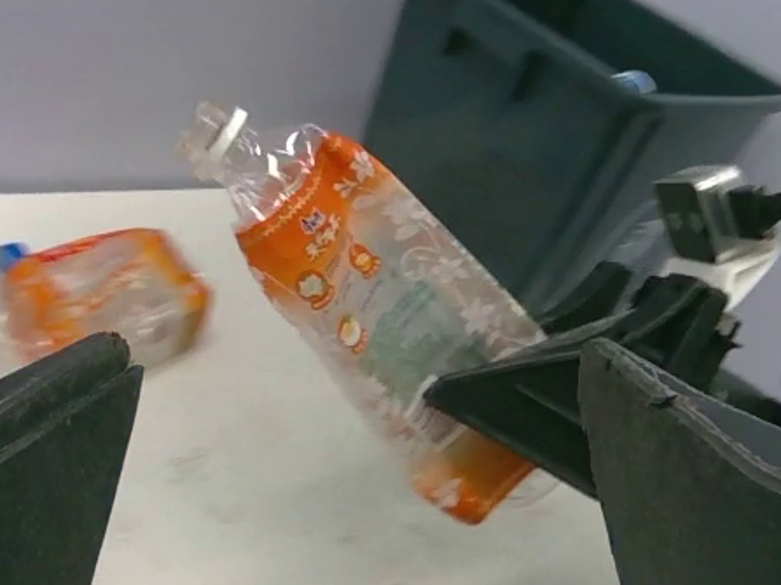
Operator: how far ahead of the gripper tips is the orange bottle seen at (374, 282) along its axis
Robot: 9.9 cm
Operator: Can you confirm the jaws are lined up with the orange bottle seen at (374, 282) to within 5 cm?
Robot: no
